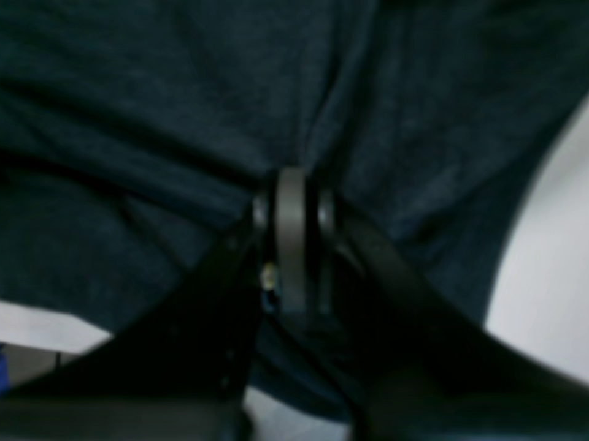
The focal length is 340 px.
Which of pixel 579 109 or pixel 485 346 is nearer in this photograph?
pixel 485 346

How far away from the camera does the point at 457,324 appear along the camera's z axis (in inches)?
2.33

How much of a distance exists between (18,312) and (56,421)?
0.120 metres

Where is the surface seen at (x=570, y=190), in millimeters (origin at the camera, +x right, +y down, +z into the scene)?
(109, -12, 128)

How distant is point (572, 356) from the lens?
150mm

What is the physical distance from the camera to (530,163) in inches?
4.75

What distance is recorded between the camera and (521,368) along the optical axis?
0.050m

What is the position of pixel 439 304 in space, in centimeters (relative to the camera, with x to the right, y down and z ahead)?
(2.8, 1.6, 6.5)

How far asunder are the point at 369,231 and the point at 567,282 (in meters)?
0.113

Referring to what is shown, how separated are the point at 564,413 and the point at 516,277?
120mm

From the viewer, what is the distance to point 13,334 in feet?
0.437

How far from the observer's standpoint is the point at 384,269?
0.073 m

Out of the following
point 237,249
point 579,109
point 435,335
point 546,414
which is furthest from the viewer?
point 579,109

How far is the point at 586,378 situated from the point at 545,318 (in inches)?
1.77

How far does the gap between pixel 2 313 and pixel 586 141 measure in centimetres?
23.0

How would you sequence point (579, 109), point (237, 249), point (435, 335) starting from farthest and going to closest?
1. point (579, 109)
2. point (237, 249)
3. point (435, 335)

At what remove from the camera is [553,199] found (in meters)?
0.129

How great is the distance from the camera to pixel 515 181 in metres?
0.121

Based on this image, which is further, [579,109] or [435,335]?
[579,109]

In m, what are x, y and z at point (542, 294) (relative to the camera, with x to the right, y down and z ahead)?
(0.106, 0.032, 0.140)

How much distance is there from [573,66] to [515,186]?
0.046 meters

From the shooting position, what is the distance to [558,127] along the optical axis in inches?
4.69
